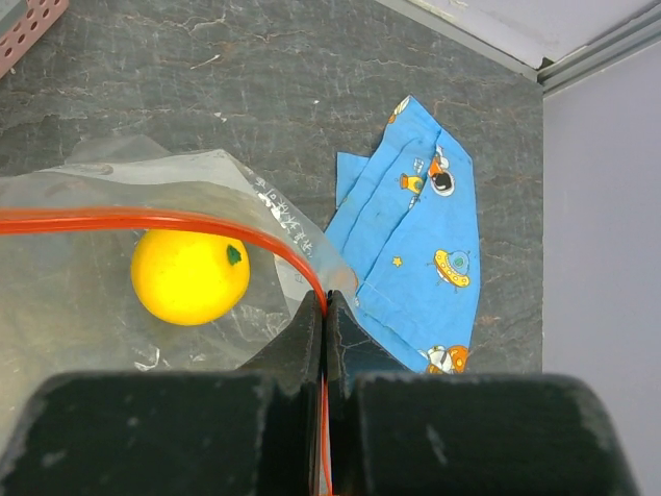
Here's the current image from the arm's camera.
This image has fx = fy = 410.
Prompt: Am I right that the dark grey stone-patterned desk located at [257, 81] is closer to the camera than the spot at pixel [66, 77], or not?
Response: no

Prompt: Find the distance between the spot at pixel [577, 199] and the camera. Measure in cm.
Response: approx. 58.2 centimeters

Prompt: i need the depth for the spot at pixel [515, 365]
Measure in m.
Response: approx. 0.526 meters

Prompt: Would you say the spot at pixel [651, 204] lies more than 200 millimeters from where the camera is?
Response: yes

